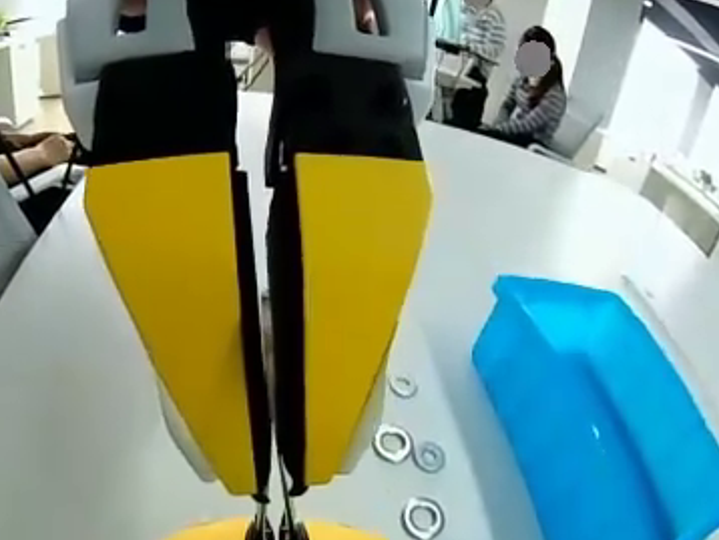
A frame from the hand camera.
What is the Euclidean distance between the point at (x=452, y=135) and the point at (x=460, y=91)?
A) 179.1 centimeters B) 111.6 centimeters
Answer: A) 179.1 centimeters
How far away does the point at (x=627, y=388) sit from the point where this was shot?
A) 23.5 centimeters B) 14.2 centimeters C) 8.6 centimeters
Answer: A) 23.5 centimeters
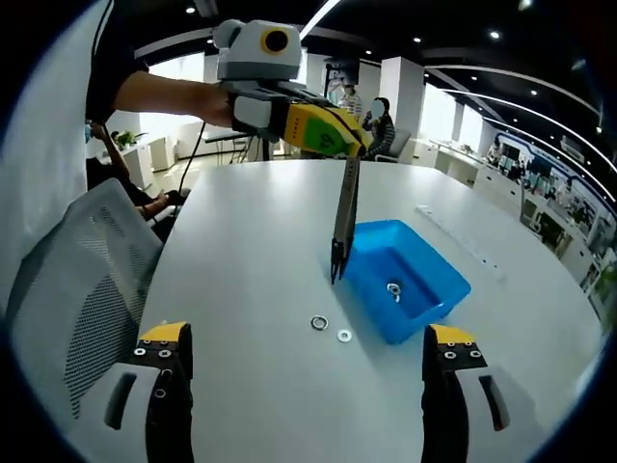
What is the Euclidean distance between the point at (x=263, y=378) and the point at (x=287, y=180)?
A) 50.8 centimeters B) 93.4 centimeters
Answer: A) 50.8 centimeters
How far away does the point at (x=316, y=344) sit from the point where this was shot?
A) 30.6 centimeters B) 18.8 centimeters
Answer: B) 18.8 centimeters
